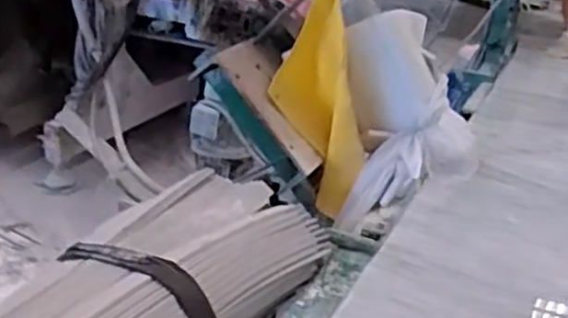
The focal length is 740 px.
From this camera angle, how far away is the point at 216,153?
7.835 feet

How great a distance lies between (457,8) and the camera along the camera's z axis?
240.7 centimetres

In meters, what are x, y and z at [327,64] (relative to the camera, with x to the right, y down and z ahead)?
(0.089, -0.193, 1.514)

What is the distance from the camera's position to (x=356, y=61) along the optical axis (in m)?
1.50

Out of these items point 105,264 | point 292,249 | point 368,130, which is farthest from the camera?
point 368,130

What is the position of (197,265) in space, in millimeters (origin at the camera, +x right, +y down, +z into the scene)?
(-132, 163, 1129)

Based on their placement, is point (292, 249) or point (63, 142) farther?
point (63, 142)

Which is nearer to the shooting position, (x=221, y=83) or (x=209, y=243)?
(x=209, y=243)

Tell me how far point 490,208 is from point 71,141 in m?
1.92

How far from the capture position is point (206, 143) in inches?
93.59

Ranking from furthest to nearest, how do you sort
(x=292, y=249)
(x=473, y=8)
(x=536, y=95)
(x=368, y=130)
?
1. (x=473, y=8)
2. (x=536, y=95)
3. (x=368, y=130)
4. (x=292, y=249)

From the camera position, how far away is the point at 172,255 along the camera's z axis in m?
1.14

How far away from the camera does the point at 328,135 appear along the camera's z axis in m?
1.53

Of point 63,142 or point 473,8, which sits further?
point 63,142

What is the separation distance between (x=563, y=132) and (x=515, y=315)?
0.98 m

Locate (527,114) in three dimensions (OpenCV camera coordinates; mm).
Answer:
(670, -123, 1998)

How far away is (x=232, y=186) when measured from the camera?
1.38 metres

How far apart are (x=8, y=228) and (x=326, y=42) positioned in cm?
163.5

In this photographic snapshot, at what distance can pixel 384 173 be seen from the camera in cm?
148.3

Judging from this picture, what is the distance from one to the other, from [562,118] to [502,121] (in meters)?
0.25

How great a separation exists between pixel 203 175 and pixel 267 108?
188mm

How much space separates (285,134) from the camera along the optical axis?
4.791ft

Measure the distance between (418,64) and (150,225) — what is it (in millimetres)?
658
